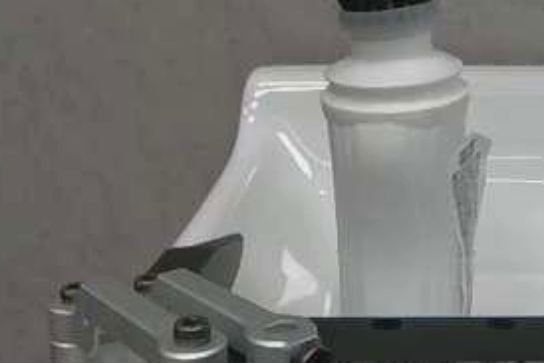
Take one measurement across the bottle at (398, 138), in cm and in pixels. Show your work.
True size ≈ 3.6 cm
Edge pixels: (329, 145), (468, 132)
Size in pixels = √((468 - 329)² + (145 - 132)²) = 140 px
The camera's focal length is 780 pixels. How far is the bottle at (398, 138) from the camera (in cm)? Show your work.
Distance = focal length · true size / size in pixels = 780 · 3.6 / 140 = 20.1 cm
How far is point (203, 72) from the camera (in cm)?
42.3
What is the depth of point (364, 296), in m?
0.207
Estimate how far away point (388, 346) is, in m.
0.138
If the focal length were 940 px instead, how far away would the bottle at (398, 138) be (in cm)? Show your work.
Distance = focal length · true size / size in pixels = 940 · 3.6 / 140 = 24.2 cm
